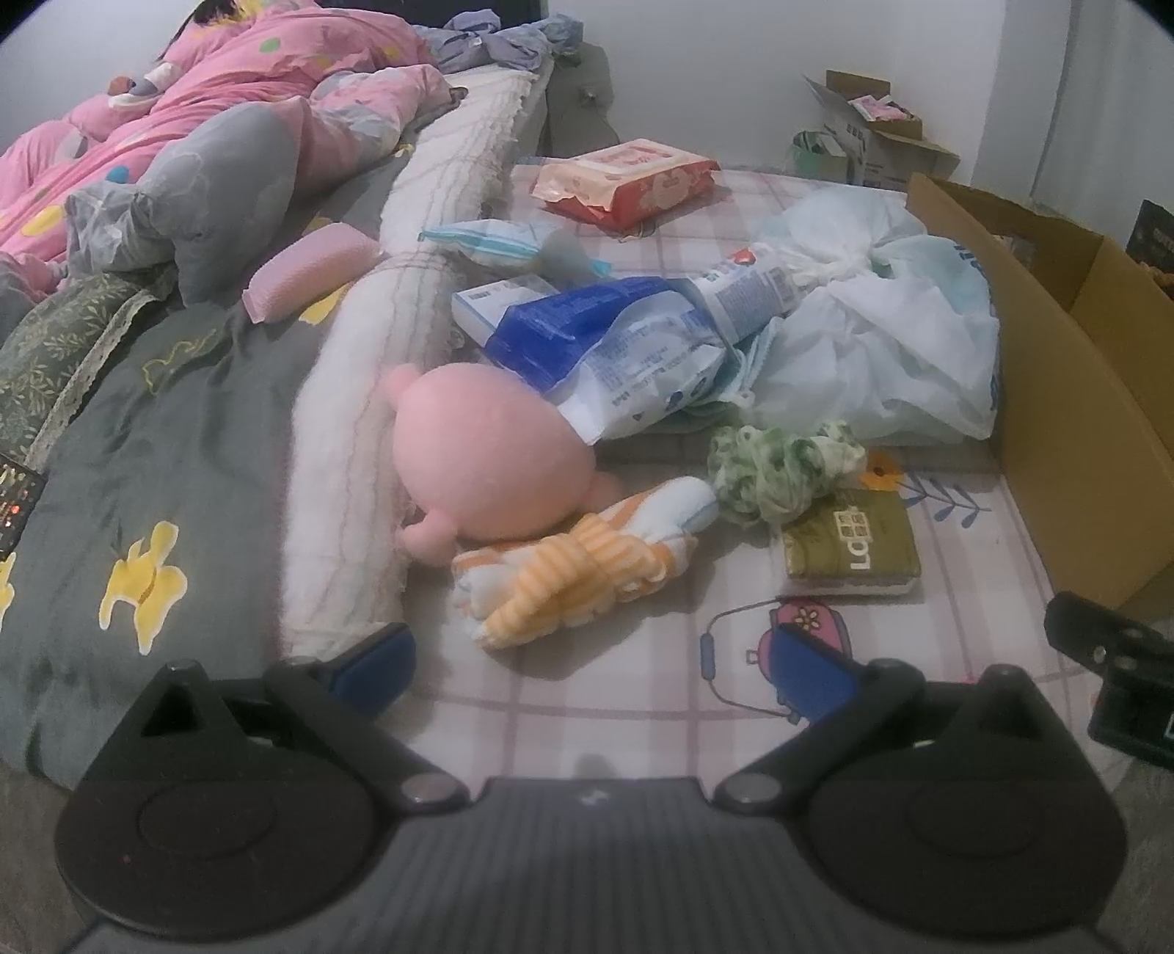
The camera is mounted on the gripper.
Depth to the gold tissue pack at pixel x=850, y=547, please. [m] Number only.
0.239

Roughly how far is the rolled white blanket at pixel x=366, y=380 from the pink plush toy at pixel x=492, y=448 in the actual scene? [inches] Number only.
4.0

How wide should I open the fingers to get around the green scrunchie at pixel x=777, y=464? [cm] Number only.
4.3

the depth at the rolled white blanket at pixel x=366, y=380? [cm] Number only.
27.9

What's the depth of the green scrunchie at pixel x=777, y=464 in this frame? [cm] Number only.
24.2

